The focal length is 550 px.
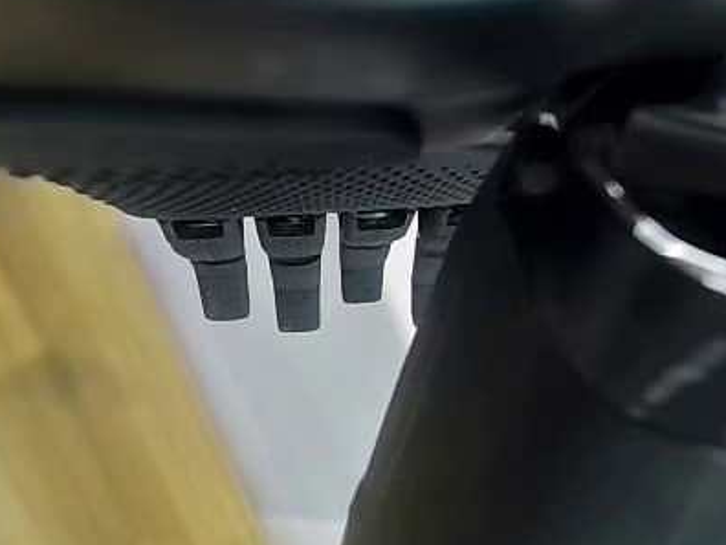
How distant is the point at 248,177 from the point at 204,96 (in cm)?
2.0

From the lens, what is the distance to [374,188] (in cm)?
8.6

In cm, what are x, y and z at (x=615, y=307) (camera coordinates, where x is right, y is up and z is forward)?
(2.3, -0.3, 5.2)

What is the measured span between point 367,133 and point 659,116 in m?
0.029

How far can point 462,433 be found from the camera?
0.065 m

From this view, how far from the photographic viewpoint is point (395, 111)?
0.200ft

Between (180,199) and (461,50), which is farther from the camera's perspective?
(180,199)

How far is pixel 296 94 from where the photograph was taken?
5.8cm

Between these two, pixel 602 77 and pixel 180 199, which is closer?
pixel 602 77

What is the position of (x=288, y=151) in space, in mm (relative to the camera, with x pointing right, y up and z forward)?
(-9, 15, 67)

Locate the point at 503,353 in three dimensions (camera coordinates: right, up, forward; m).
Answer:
(0.015, -0.009, 0.061)

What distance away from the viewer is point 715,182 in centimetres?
5.4

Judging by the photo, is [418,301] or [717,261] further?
[418,301]

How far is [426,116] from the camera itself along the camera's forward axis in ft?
0.203

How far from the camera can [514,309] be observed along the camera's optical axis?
0.059 meters

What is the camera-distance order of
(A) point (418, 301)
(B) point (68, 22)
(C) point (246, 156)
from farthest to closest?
(A) point (418, 301)
(C) point (246, 156)
(B) point (68, 22)

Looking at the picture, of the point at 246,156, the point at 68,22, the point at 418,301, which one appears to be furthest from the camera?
the point at 418,301

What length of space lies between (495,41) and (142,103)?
36mm

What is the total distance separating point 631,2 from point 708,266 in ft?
0.078

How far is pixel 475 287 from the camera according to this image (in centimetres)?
6.4

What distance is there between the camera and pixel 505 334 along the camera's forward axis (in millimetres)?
60
